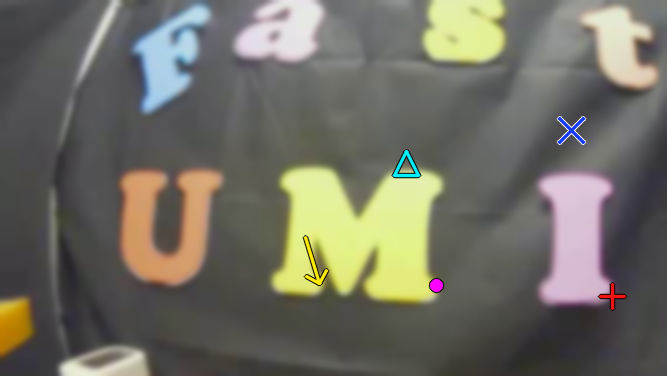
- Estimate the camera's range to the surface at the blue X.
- 72.7 centimetres
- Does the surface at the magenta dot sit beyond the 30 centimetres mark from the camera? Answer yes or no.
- yes
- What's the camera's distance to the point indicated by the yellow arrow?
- 81.3 centimetres
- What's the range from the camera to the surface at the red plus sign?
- 61.8 centimetres
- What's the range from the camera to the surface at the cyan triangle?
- 81.8 centimetres
